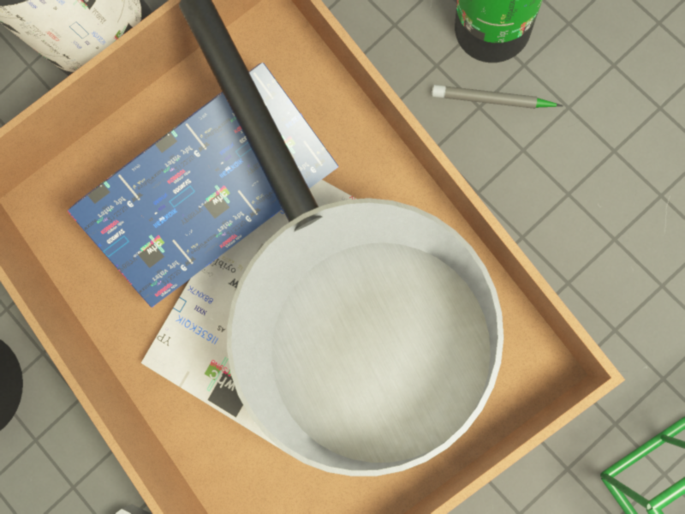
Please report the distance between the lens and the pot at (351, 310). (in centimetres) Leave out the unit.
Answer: 56.8
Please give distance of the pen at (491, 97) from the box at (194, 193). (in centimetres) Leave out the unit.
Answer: 23.6
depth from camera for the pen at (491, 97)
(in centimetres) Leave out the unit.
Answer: 59.2
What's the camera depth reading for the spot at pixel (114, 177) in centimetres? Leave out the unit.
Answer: 54.4
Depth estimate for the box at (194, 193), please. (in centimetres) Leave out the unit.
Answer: 55.6
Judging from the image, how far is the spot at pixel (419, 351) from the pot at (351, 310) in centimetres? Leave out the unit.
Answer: 5.8
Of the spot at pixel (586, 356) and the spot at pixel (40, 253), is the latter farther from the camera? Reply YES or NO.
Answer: YES
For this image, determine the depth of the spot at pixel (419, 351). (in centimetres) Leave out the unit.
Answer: 55.3
